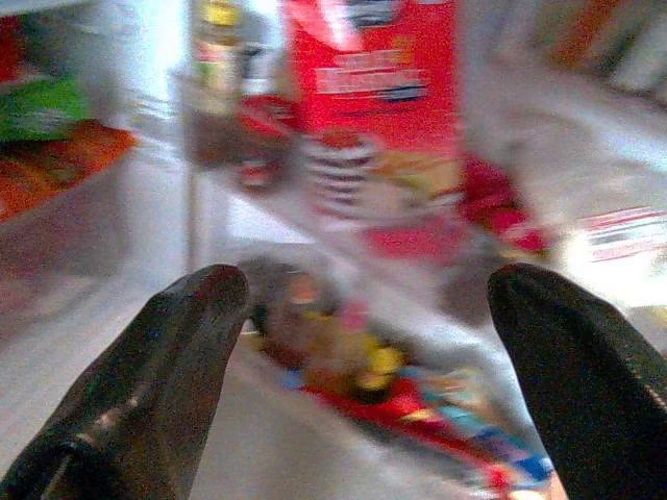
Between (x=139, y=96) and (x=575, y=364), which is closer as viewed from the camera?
(x=575, y=364)

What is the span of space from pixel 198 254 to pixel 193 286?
27.80 inches

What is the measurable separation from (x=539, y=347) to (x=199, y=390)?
0.064 m

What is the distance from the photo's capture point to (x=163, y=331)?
67 mm

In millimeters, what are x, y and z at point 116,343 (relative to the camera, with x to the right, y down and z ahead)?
(-34, 15, 66)

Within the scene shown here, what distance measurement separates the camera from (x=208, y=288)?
0.260 feet

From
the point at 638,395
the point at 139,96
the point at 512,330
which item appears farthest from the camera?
the point at 139,96

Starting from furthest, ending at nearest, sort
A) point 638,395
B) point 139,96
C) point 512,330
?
1. point 139,96
2. point 512,330
3. point 638,395

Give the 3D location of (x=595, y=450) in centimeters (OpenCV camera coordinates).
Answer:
(4.2, 3.2, 6.7)

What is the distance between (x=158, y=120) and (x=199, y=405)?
58.8cm

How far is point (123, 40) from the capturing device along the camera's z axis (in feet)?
1.713

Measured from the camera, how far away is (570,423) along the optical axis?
73mm

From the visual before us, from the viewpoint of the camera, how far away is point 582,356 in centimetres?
7.0

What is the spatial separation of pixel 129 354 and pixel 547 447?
0.075m

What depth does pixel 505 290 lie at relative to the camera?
93mm

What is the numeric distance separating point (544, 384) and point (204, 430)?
6.4cm

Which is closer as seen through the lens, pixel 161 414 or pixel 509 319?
pixel 161 414

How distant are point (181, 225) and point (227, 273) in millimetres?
662

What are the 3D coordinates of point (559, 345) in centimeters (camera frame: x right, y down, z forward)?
(4.1, 1.8, 7.6)

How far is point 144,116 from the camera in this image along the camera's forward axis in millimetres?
582

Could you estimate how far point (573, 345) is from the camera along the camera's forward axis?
7.2 cm

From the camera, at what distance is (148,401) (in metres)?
0.059

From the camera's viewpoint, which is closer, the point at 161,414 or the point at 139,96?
the point at 161,414
